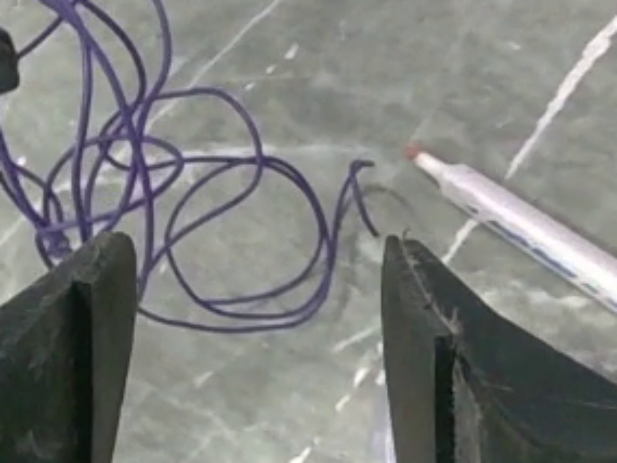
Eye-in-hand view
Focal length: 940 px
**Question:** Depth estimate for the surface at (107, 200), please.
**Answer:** About 15.4 inches.

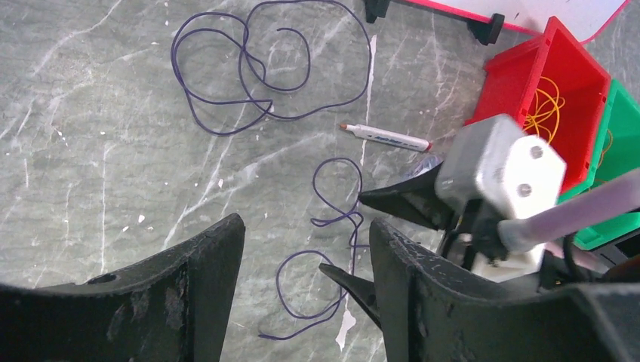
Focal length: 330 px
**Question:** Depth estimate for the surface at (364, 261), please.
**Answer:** About 13.1 inches.

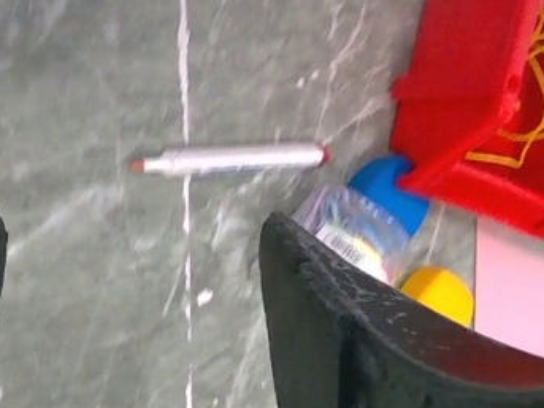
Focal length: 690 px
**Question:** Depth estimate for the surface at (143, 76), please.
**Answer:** About 12.3 inches.

